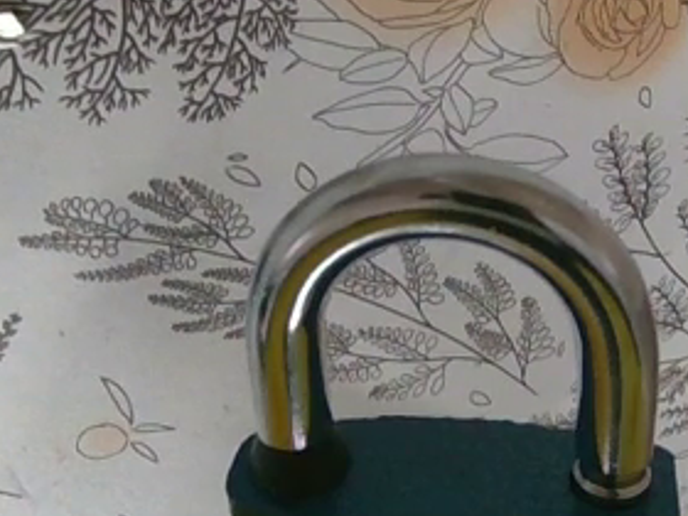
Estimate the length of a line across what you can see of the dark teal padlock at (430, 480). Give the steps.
Actual size ≈ 3.9 cm
Edge pixels: (229, 480), (674, 480)
Size in the image = 674 - 229 = 445 px
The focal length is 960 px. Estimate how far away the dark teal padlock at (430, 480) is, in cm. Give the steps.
Depth = focal length × actual size / size in the image = 960 × 3.9 / 445 = 8.4 cm
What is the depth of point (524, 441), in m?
0.09
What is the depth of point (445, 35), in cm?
15.2
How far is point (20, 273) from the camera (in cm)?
14.0
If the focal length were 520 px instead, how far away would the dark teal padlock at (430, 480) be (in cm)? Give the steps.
Depth = focal length × actual size / size in the image = 520 × 3.9 / 445 = 4.6 cm
